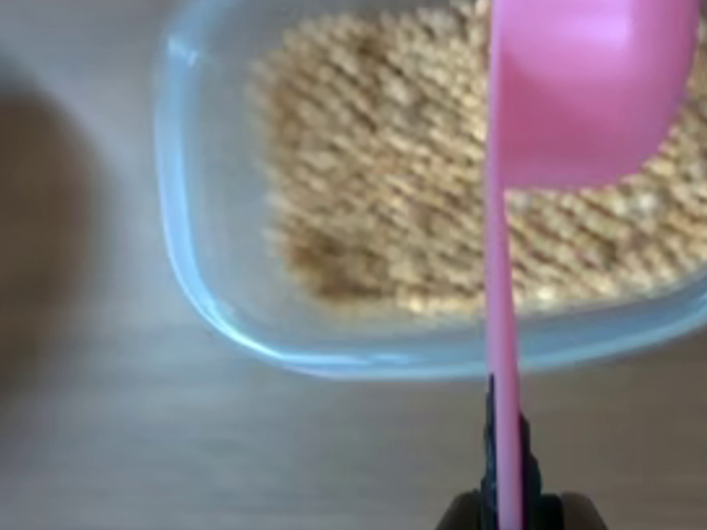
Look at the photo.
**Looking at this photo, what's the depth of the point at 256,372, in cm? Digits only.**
30.9

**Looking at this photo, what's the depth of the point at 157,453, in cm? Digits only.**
32.4

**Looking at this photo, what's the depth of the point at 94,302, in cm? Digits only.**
33.6

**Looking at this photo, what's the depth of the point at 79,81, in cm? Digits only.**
34.2

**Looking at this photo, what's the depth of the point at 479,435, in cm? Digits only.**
27.6

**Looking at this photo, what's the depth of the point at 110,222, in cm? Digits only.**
33.4

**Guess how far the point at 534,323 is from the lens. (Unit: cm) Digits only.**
20.1

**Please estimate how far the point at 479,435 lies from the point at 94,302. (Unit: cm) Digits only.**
15.3

